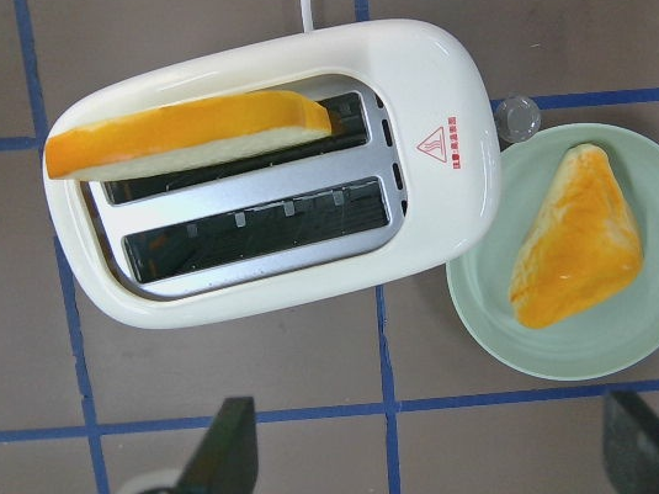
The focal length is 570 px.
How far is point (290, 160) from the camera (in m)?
0.285
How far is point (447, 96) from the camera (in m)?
0.269
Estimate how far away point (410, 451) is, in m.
0.483
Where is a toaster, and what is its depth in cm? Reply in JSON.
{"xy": [368, 205], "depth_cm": 31.6}
